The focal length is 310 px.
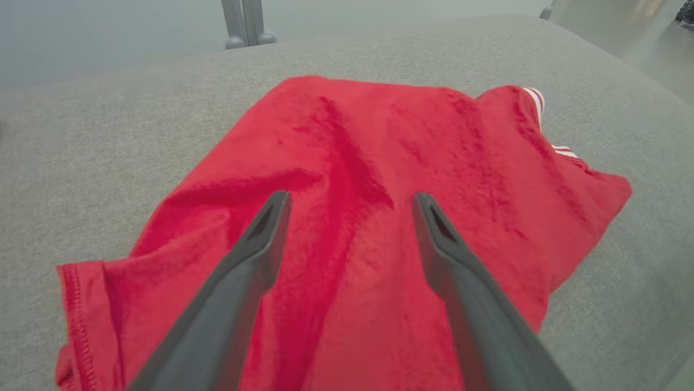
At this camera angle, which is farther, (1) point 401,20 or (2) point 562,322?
(1) point 401,20

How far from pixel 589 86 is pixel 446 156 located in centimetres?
31.7

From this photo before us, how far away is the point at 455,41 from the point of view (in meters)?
0.42

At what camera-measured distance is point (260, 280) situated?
8.0cm

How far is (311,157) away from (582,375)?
0.751 ft

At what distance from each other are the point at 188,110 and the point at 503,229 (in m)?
0.28

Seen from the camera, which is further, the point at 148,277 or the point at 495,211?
the point at 495,211

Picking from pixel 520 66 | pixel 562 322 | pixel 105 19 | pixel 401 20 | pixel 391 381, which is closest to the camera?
pixel 391 381

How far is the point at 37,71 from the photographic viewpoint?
490 millimetres

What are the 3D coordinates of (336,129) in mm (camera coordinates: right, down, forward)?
(-8, -49, 219)

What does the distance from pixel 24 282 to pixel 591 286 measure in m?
0.38

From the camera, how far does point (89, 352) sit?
13.0 cm

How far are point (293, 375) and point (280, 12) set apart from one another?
26.64 inches

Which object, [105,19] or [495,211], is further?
[105,19]

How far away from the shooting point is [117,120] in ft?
0.83

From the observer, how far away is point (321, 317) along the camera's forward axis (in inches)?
6.53

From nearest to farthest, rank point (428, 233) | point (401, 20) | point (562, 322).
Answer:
point (428, 233) → point (562, 322) → point (401, 20)

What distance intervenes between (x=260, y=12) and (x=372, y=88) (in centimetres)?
50.2

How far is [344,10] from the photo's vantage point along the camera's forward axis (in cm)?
67.5

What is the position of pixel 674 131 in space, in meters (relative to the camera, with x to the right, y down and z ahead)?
(0.407, -0.080, 0.359)

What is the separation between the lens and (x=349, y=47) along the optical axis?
1.246ft

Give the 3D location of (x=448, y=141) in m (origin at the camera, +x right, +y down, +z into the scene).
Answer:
(0.077, -0.042, 0.231)

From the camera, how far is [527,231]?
0.20 m
